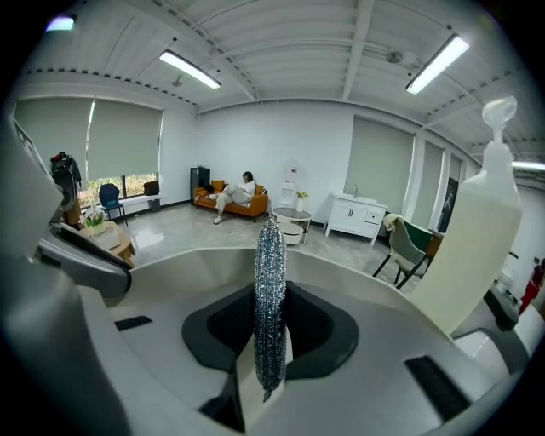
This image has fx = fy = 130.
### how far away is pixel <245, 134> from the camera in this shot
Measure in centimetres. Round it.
~263 cm

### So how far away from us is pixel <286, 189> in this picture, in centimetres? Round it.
~242 cm

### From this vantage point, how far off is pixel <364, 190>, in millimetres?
~2249 mm

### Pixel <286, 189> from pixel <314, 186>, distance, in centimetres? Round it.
~59 cm

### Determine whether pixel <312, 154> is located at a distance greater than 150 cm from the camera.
yes

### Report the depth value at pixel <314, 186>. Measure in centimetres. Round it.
~249 cm

